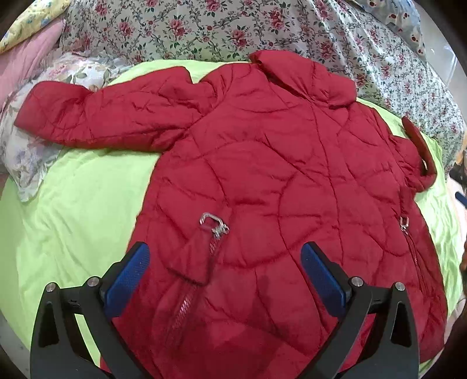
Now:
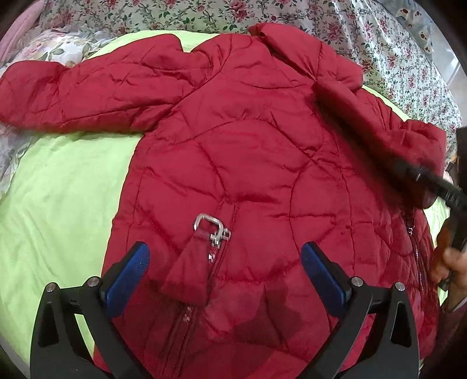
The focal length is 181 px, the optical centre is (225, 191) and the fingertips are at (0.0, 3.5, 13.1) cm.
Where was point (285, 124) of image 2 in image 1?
[277, 143]
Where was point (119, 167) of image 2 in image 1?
[141, 178]
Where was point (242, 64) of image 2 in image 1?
[242, 92]
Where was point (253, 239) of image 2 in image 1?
[247, 233]
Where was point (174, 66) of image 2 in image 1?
[185, 96]
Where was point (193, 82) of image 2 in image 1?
[201, 110]
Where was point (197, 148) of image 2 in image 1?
[204, 163]
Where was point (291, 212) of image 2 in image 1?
[279, 213]
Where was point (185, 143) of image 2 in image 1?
[195, 160]
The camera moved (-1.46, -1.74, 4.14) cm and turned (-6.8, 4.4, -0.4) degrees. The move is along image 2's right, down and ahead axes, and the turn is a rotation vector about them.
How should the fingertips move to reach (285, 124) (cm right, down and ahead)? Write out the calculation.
Same point in image 1: (277, 143)
Lens distortion: too large to triangulate
Estimated depth ≈ 18.7 cm
Right of the camera ≈ 6.8 cm
Down from the camera ≈ -7.5 cm
From the fingertips = (right, down, depth) − fingertips = (6.8, -7.5, 18.7) − (0.0, 3.5, 13.1) = (6.8, -11.0, 5.6) cm
Would closing now pinch that exact spot? no
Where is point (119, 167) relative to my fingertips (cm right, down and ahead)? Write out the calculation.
Same point in image 1: (141, 178)
Lens distortion: too large to triangulate
Estimated depth ≈ 17.6 cm
Right of the camera ≈ -11.9 cm
Down from the camera ≈ -2.6 cm
From the fingertips = (right, down, depth) − fingertips = (-11.9, -2.6, 17.6) − (0.0, 3.5, 13.1) = (-11.9, -6.1, 4.5) cm
Would closing now pinch that exact spot? no
